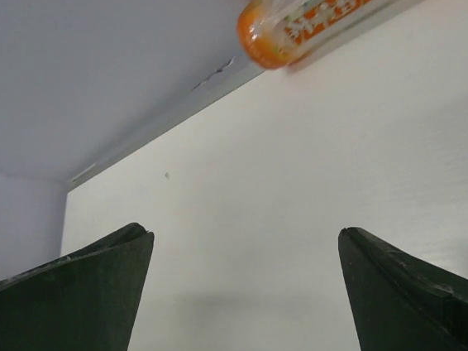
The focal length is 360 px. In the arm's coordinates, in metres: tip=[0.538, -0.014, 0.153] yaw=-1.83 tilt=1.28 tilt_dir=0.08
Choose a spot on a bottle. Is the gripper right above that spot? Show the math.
Bottle: pixel (292, 19)
Going straight down, the gripper lands at: (403, 250)
Error right in the image ≈ -0.046 m
Error up in the image ≈ 0.183 m
Image right, in the arm's axes = (cos(yaw), sin(yaw)) = (cos(-1.83), sin(-1.83)) = (-0.256, -0.967)
Image up, in the arm's axes = (-sin(yaw), cos(yaw)) = (0.967, -0.256)
Move = error right × image right + error up × image up = -0.046 × (-0.256, -0.967) + 0.183 × (0.967, -0.256) = (0.189, -0.002) m
New position = tip + move = (0.538, -0.014) + (0.189, -0.002) = (0.727, -0.016) m
Distance to move = √(0.189² + (-0.002)²) = 0.189 m
Lined up (within 0.02 m)? 0.189 ≥ 0.02, so no
